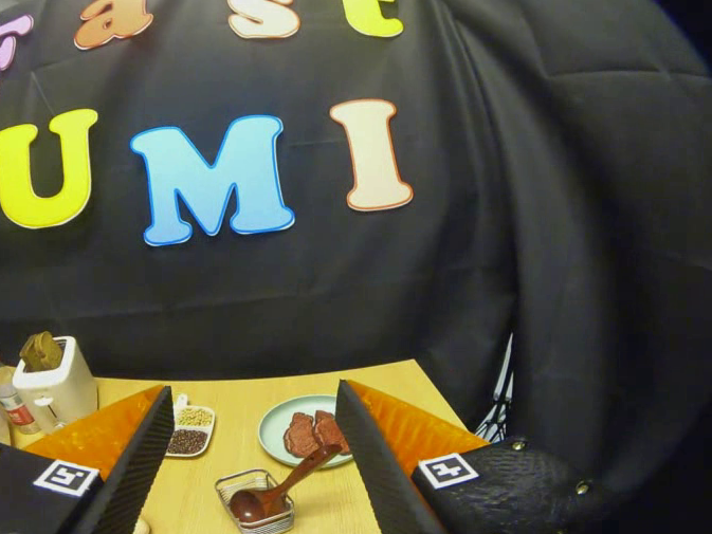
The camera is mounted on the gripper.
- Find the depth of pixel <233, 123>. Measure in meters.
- roughly 0.66 meters
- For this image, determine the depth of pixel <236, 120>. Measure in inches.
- roughly 26 inches
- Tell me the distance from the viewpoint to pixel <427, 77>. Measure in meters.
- roughly 0.79 meters
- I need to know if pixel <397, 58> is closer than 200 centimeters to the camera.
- yes
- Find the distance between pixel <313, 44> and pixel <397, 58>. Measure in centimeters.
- roughly 23 centimeters
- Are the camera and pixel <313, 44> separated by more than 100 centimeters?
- no
